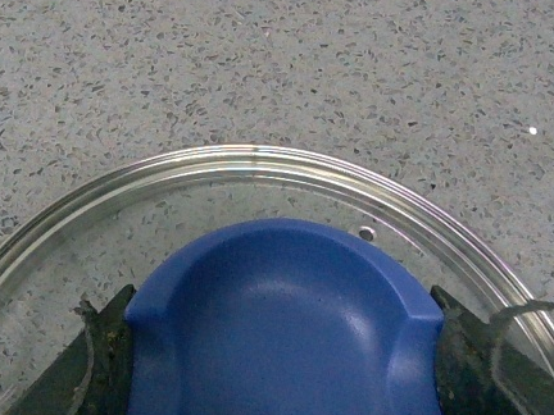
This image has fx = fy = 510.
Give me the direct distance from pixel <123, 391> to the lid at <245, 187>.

approximately 0.085 meters

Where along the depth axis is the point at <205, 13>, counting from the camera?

approximately 0.193 meters

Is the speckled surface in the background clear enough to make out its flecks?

Yes, the small dark flecks in the speckled surface are visible.

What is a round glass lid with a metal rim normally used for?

Covering a pot or pan

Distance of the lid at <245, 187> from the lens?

approximately 0.156 meters

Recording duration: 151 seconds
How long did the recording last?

151 seconds

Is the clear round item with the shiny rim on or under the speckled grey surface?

On

